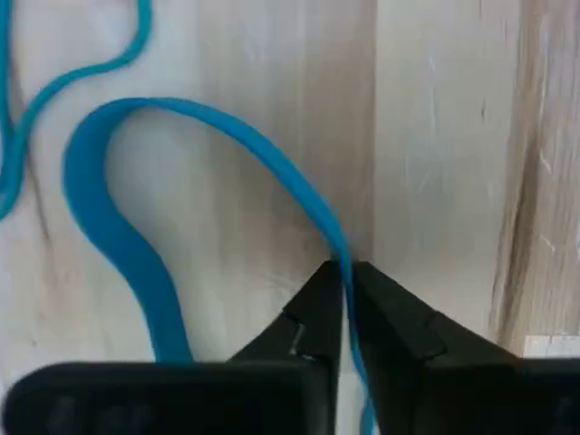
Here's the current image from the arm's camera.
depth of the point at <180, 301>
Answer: 119 mm
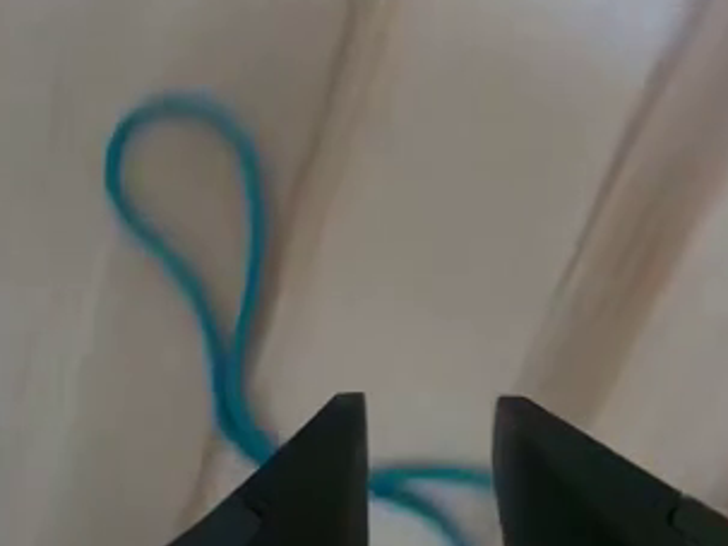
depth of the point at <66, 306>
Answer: 159 mm
